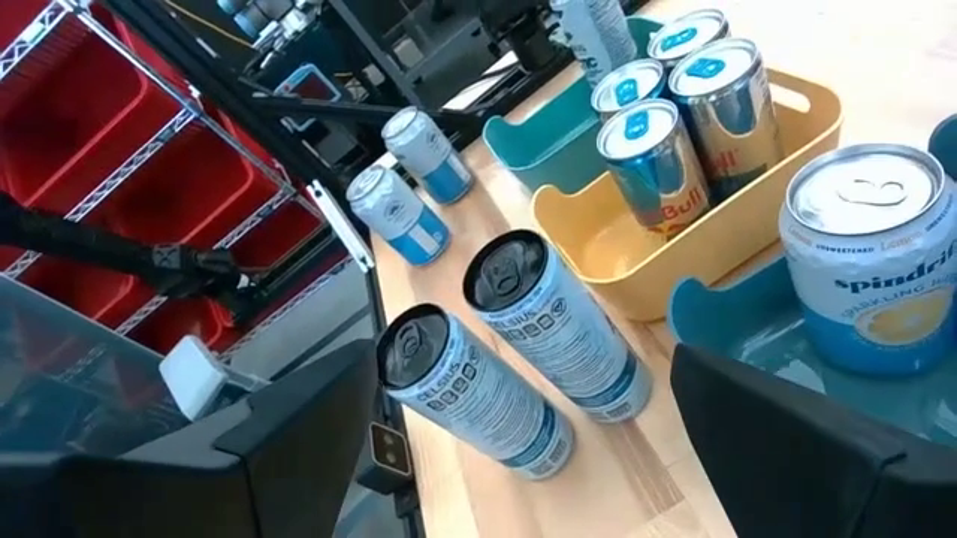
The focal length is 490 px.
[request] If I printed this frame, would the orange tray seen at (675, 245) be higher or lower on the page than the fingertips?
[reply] higher
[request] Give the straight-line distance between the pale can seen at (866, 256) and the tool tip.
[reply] 0.177 m
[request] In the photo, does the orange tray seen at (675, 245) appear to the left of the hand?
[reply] no
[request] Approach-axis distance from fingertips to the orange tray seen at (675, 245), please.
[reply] 0.198 m
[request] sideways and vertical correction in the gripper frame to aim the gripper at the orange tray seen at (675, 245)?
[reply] right: 0.113 m / down: 0.036 m
